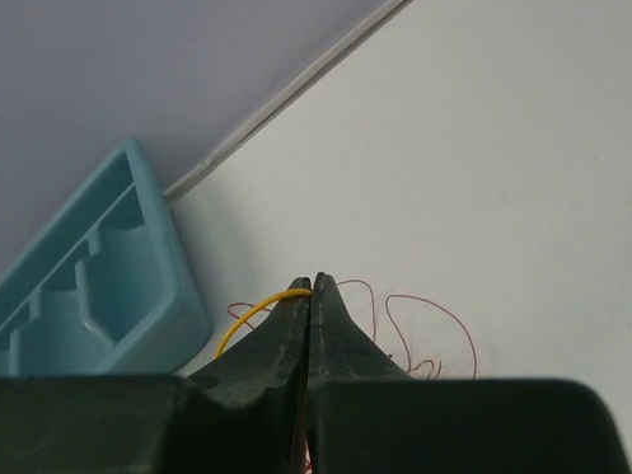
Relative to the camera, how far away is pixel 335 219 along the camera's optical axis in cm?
47.4

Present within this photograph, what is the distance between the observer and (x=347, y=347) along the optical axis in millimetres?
91

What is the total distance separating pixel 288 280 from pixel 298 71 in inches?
10.96

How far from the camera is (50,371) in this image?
579mm

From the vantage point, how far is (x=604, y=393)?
0.28 metres

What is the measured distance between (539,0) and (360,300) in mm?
312

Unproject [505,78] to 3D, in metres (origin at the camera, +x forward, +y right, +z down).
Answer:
(0.423, 0.163, -0.137)

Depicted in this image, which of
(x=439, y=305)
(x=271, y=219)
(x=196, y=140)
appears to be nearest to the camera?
(x=439, y=305)

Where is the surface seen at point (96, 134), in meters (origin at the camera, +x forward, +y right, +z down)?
(0.603, -0.263, -0.123)

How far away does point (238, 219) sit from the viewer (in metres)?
0.56

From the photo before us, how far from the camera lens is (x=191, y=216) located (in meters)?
0.62

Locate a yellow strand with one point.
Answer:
[256, 308]

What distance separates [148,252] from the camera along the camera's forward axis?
0.62 metres

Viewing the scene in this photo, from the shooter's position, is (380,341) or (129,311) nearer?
(380,341)

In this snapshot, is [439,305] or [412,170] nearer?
[439,305]

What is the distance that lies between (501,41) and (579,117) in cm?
12.0

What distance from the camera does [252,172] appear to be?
585mm

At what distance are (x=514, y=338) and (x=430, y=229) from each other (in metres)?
0.11
